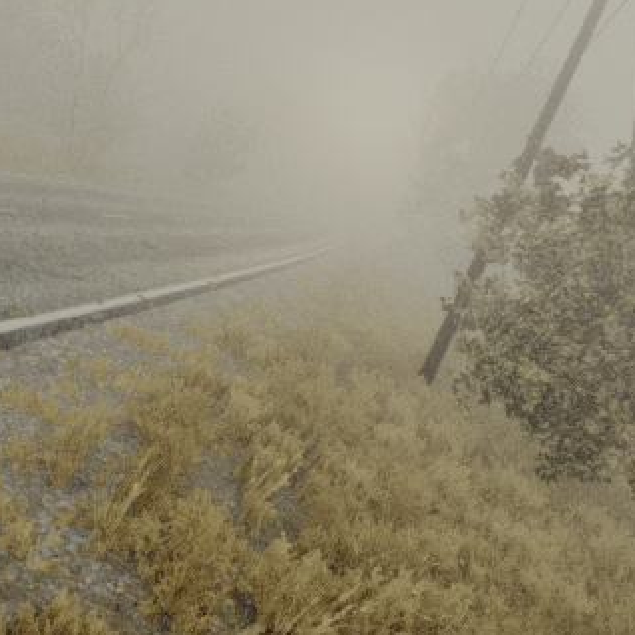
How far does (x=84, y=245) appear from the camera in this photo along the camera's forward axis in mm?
11601

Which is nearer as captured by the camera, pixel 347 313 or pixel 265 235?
pixel 347 313

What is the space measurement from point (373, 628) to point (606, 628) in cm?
213

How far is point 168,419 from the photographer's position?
19.3 ft

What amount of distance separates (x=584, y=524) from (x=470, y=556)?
126 inches

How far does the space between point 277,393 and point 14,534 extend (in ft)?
13.4

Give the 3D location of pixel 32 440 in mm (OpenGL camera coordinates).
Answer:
(-2241, -915, -5179)

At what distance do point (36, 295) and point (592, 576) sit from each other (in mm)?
6991

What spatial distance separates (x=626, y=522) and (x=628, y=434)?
44.3 inches

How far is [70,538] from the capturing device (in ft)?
14.6

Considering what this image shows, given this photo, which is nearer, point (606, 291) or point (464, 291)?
point (606, 291)

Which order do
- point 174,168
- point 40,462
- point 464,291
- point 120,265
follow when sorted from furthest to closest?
point 174,168 → point 464,291 → point 120,265 → point 40,462

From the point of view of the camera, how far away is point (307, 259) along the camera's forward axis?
1023 inches

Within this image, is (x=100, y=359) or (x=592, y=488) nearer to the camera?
(x=100, y=359)

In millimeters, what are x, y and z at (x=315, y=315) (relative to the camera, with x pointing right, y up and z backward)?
(-77, 172, -15333)

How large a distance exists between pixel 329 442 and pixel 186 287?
5.46 m

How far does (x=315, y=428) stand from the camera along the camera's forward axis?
7.63m

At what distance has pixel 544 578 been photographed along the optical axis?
578cm

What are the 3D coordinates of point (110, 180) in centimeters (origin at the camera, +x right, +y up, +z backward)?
(-916, 615, -2711)

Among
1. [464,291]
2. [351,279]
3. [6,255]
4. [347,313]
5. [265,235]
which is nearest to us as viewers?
[6,255]

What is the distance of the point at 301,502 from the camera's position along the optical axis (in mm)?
6190
